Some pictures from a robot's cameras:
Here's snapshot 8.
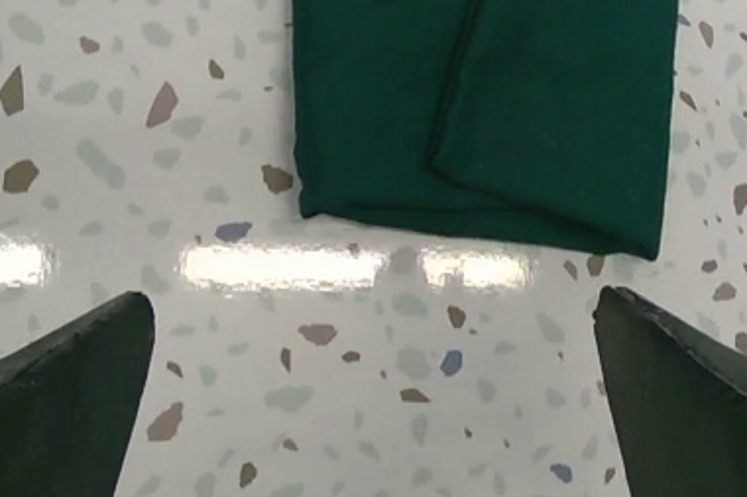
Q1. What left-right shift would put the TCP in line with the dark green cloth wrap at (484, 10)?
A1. 0.050 meters to the right.

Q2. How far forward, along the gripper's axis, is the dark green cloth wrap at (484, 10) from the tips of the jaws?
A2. 0.296 meters.

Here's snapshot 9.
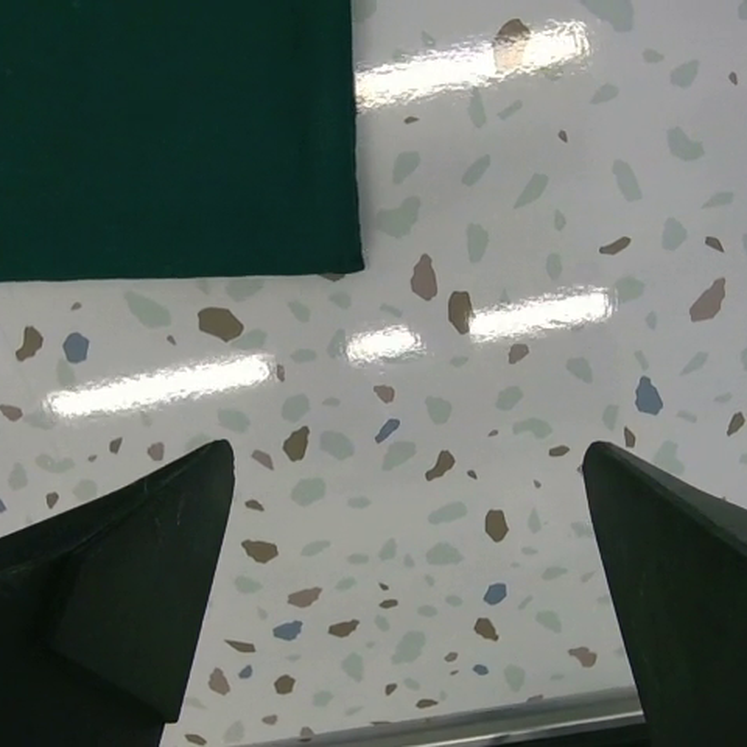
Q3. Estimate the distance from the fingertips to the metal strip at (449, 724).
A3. 0.305 meters.

